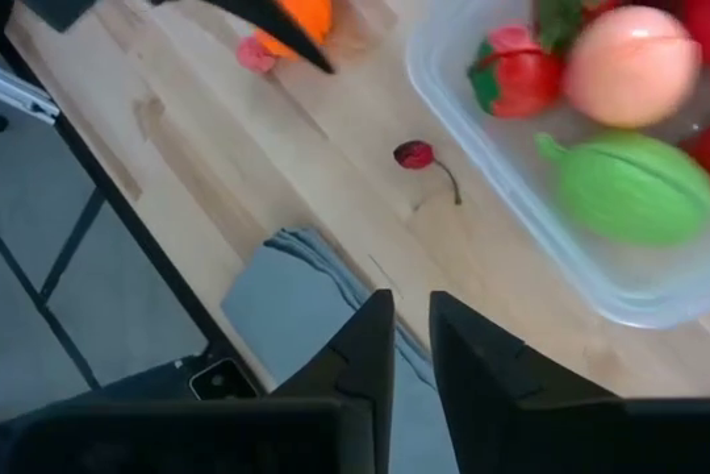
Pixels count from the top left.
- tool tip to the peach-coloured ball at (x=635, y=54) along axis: 3.8 inches
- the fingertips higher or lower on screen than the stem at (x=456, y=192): lower
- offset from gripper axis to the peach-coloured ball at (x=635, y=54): 3.8 inches to the right / 2.5 inches up
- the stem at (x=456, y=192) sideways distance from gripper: 1.4 inches to the right
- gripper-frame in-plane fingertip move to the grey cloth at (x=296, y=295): 2.8 inches to the left / 3.6 inches down
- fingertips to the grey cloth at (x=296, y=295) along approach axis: 6.9 inches
